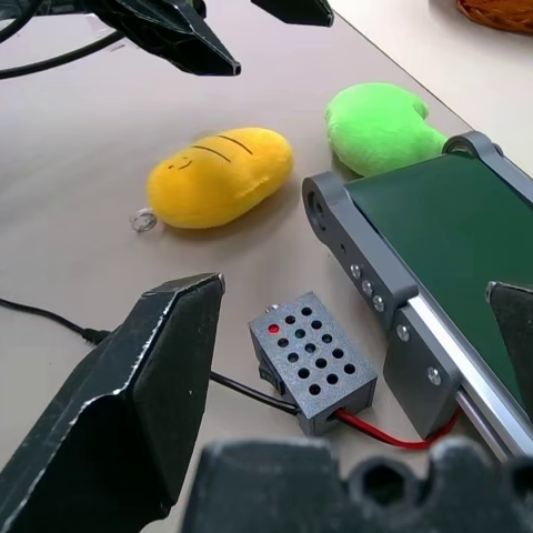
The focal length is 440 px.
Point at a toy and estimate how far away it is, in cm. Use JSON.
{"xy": [379, 132], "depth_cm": 31.8}
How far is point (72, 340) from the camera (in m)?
0.263
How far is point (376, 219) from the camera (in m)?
0.230
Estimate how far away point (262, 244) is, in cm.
30.6
